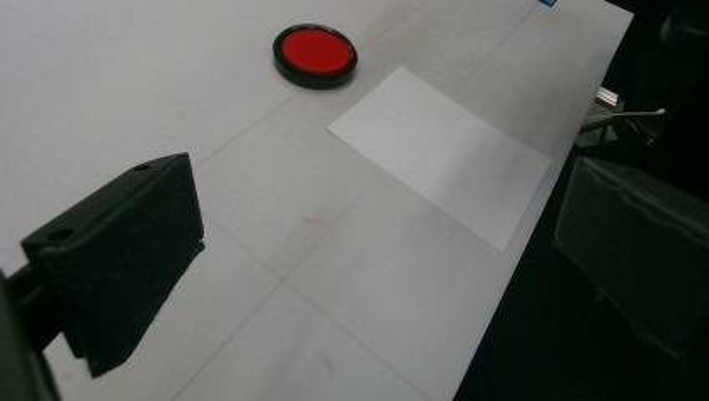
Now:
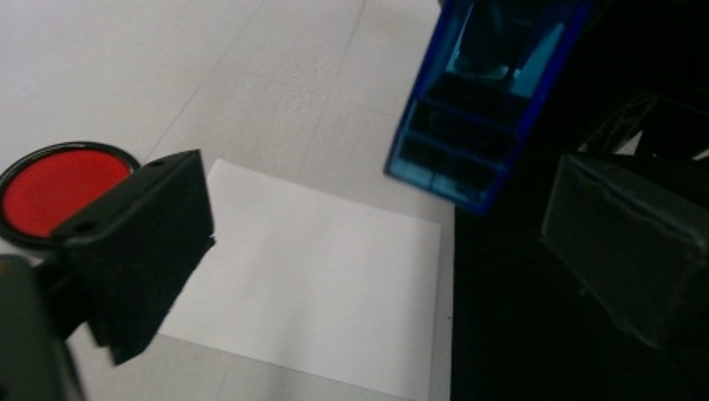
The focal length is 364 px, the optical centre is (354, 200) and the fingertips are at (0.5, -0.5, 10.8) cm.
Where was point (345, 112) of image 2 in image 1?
[499, 68]
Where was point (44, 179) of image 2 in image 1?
[302, 41]
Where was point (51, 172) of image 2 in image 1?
[305, 39]
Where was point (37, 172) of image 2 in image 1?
[299, 36]
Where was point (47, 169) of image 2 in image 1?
[304, 36]
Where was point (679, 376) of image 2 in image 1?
out of view
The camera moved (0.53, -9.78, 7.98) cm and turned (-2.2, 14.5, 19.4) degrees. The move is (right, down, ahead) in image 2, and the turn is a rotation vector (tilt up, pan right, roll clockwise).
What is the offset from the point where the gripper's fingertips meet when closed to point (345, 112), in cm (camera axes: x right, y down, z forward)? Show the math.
In image 1: (499, 68)
Lens distortion: small
With the camera's turn undone = (499, 68) rotated by (2.2, -14.5, -19.4) degrees = (352, 35)
Disparity in y = 35 - 112 = -77 px
Pixels from centre = 35 - 200 = -165 px
Depth = (focal length * move down - pixels from centre * move ahead) / disparity = (364 * (-9.78) - (-165) * 7.98) / (-77) = (-3559.92 - (-1316.7)) / (-77) = -2243.22 / (-77) = 29.1 cm
Right of the camera = (x - centre x) * depth / focal length = (345 - 354) * 29.1 / 364 = -0.7 cm
Down from the camera = (y - centre y) * depth / focal length = (112 - 200) * 29.1 / 364 = -7.0 cm
From the fingertips = (right, down, depth) - fingertips = (-0.7, -7.0, 29.1) - (0.5, -0.5, 10.8) = (-1.2, -6.5, 18.3) cm
Between the fingers? no
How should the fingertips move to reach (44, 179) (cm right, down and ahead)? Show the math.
In image 1: (302, 41)
Lens distortion: small
With the camera's turn undone = (302, 41) rotated by (2.2, -14.5, -19.4) degrees = (142, 55)
Disparity in y = 55 - 179 = -124 px
Pixels from centre = 55 - 200 = -145 px
Depth = (focal length * move down - pixels from centre * move ahead) / disparity = (364 * (-9.78) - (-145) * 7.98) / (-124) = (-3559.92 - (-1157.1)) / (-124) = -2402.82 / (-124) = 19.4 cm
Right of the camera ~ -16.7 cm
Down from the camera ~ -1.1 cm
From the fingertips = (right, down, depth) - fingertips = (-16.7, -1.1, 19.4) - (0.5, -0.5, 10.8) = (-17.2, -0.6, 8.6) cm
Between the fingers? no
